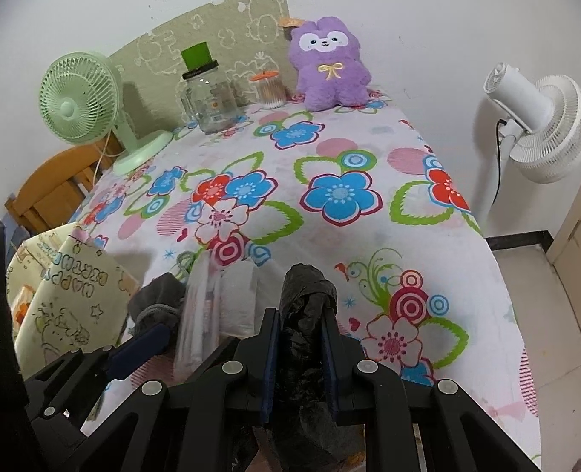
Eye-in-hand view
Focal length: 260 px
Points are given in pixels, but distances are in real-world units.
1. How much is the distance from the spot at pixel <383, 235> to the spot at pixel <395, 145>? A rough figure will do. Answer in a sentence.
The vector from the spot at pixel <383, 235> to the spot at pixel <395, 145> has a length of 159 millimeters.
2. distance camera the spot at pixel <383, 235>
A rough figure will do. Answer in a sentence.
The spot at pixel <383, 235> lies at roughly 211 millimeters from the camera.
3. What's the camera depth reading for the spot at pixel <428, 326>? A rough figure will do. Answer in a sentence.
The camera is separated from the spot at pixel <428, 326> by 149 millimeters.
4. Is the spot at pixel <395, 145> less than 400 millimeters from the camera? Return a boolean.
True
5. The spot at pixel <194, 188> — depth? A rough figure will do. Answer in a sentence.
The scene depth at the spot at pixel <194, 188> is 343 millimeters.
6. Tell me which of the spot at pixel <202, 351> and the spot at pixel <510, 214> sits nearer to the lens. Answer in a sentence.
Between the spot at pixel <202, 351> and the spot at pixel <510, 214>, the one that comes first in depth is the spot at pixel <202, 351>.
7. What distance separates the spot at pixel <79, 247> from the camera? A rough figure will do. Answer in a sentence.
The picture puts the spot at pixel <79, 247> at a depth of 168 millimeters.
